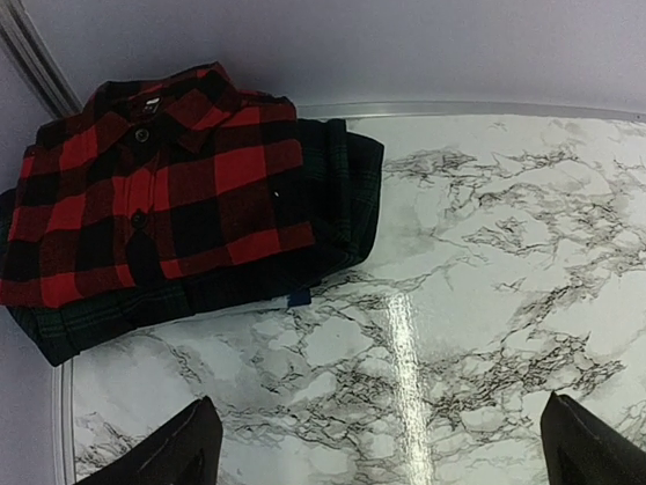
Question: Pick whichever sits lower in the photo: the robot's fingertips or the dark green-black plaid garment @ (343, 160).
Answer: the robot's fingertips

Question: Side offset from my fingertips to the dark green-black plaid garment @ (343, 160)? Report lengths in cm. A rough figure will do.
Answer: 3 to the left

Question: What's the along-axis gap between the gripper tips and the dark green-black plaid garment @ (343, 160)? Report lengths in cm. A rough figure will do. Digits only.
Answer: 29

